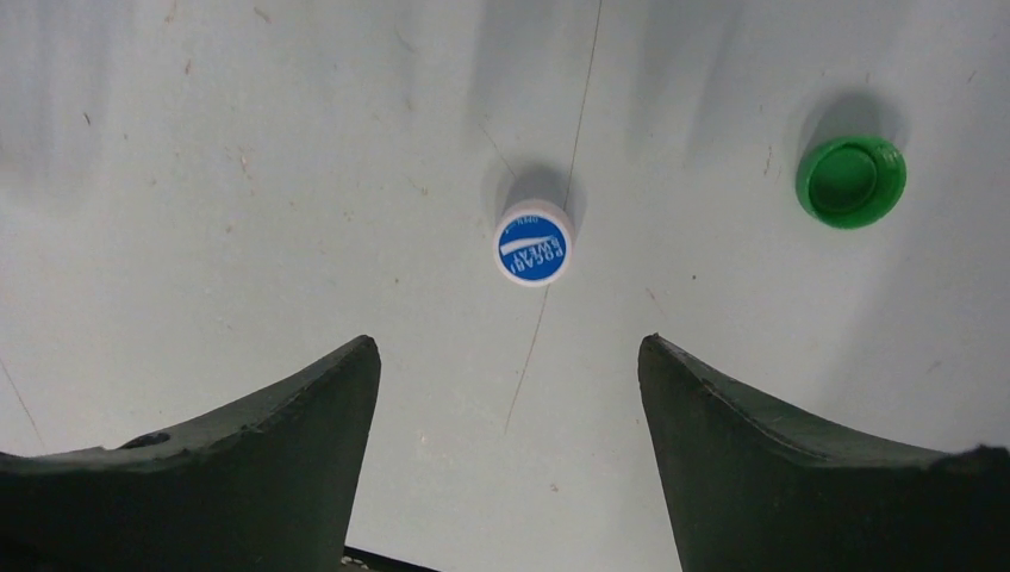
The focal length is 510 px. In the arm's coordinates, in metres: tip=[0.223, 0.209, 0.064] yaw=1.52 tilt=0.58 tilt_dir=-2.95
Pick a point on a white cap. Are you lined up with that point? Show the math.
White cap: at (535, 235)
Spot straight below the gripper: (531, 284)
Error right in the picture ≈ 0.004 m
Error up in the picture ≈ 0.023 m
Picture right, in the arm's axes = (cos(yaw), sin(yaw)) = (cos(1.52), sin(1.52)) = (0.051, 0.999)
Picture up, in the arm's axes = (-sin(yaw), cos(yaw)) = (-0.999, 0.051)
Move = error right · picture right + error up · picture up = 0.004 · (0.051, 0.999) + 0.023 · (-0.999, 0.051) = (-0.023, 0.005) m
Goal = tip + move = (0.223, 0.209) + (-0.023, 0.005) = (0.200, 0.214) m
Length of the move = √((-0.023)² + 0.005²) = 0.024 m
Lined up (within 0.02 m)? 0.024 ≥ 0.02, so no
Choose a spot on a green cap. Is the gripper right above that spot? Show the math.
Green cap: at (850, 175)
Spot straight below the gripper: (531, 284)
Error right in the picture ≈ 0.111 m
Error up in the picture ≈ 0.044 m
Picture right, in the arm's axes = (cos(yaw), sin(yaw)) = (cos(1.52), sin(1.52)) = (0.051, 0.999)
Picture up, in the arm's axes = (-sin(yaw), cos(yaw)) = (-0.999, 0.051)
Move = error right · picture right + error up · picture up = 0.111 · (0.051, 0.999) + 0.044 · (-0.999, 0.051) = (-0.038, 0.113) m
Goal = tip + move = (0.223, 0.209) + (-0.038, 0.113) = (0.185, 0.322) m
Length of the move = √((-0.038)² + 0.113²) = 0.119 m
Lined up (within 0.02 m)? 0.119 ≥ 0.02, so no
